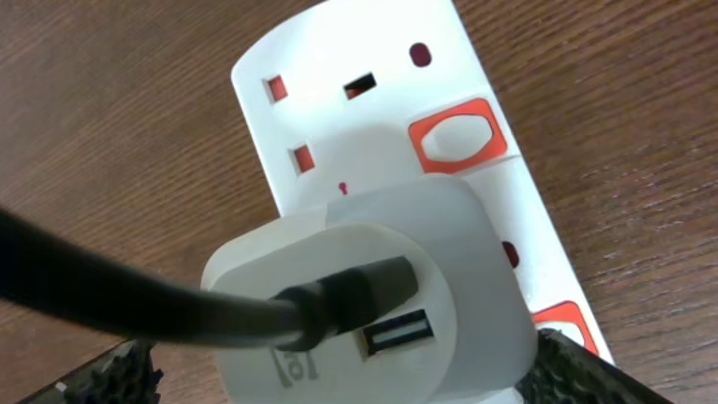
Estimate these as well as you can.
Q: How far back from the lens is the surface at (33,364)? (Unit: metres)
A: Close to 0.189 metres.
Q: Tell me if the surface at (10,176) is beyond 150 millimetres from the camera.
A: yes
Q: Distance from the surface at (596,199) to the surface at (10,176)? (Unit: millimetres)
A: About 241 millimetres, straight-line.
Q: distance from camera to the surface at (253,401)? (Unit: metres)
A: 0.088 metres.
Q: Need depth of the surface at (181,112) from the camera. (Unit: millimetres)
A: Estimated at 166 millimetres.
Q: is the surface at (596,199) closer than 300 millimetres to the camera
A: yes
